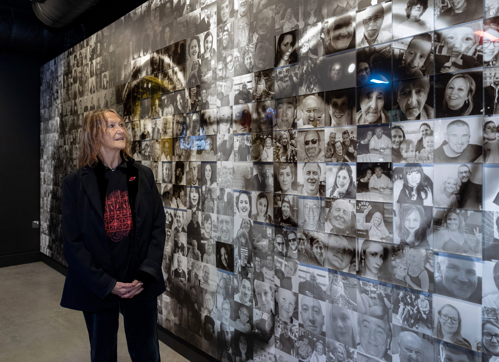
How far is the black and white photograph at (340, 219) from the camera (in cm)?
166.6
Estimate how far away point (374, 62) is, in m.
1.529
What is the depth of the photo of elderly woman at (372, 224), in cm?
154.6
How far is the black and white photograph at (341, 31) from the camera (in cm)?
164.1
